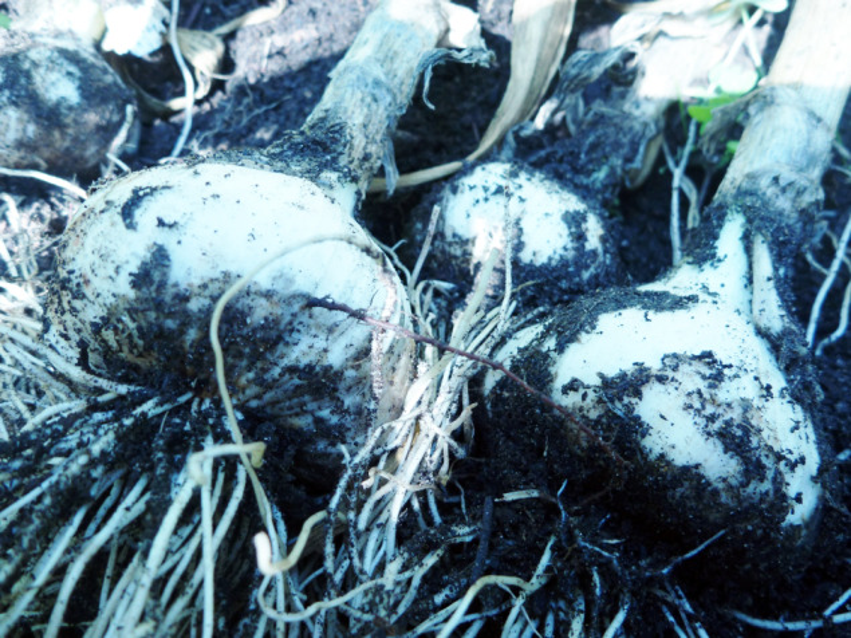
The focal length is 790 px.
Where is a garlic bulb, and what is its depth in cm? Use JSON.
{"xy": [199, 258], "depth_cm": 11.3}
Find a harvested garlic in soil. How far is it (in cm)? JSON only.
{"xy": [677, 396], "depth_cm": 11.8}
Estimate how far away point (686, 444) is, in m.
0.117
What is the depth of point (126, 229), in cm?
11.4
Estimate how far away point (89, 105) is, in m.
0.165
